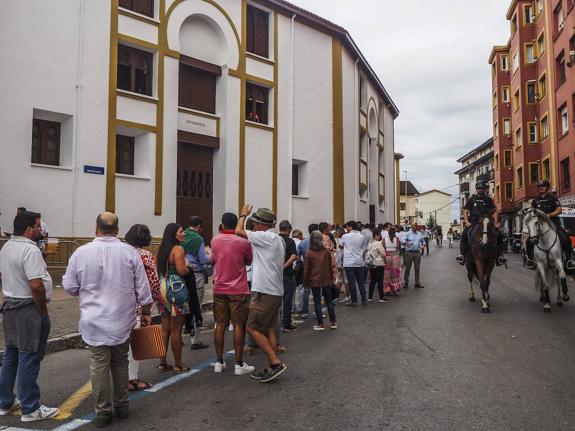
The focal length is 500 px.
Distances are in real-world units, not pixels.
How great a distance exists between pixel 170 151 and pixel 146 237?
44.6 ft

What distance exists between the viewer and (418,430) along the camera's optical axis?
13.0ft

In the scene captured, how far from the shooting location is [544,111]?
38.1m

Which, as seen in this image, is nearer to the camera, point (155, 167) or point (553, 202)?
point (553, 202)

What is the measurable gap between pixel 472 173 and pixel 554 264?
69040 mm

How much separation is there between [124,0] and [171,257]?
14906 millimetres

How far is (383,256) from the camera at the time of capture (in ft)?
38.2

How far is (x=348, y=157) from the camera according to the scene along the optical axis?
2748cm

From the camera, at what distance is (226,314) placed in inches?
230

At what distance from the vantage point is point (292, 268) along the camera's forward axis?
8.25 meters

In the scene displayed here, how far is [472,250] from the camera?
10761 mm

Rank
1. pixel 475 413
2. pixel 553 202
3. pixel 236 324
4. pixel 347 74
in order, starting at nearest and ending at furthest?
1. pixel 475 413
2. pixel 236 324
3. pixel 553 202
4. pixel 347 74

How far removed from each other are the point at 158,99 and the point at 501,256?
41.3 feet

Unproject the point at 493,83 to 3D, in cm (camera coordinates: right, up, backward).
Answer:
(2213, 1426, -5483)

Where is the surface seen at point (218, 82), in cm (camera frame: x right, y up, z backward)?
(-289, 553, -2067)

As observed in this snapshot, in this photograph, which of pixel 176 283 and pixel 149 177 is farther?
pixel 149 177

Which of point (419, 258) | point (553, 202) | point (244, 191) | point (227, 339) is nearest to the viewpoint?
point (227, 339)

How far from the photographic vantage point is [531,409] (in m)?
4.42

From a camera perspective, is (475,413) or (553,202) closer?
(475,413)

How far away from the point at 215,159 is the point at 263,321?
610 inches

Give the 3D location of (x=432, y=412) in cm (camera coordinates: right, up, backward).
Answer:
(124, -169, -434)

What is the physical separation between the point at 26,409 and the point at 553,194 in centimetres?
1165

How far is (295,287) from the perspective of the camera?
28.2ft
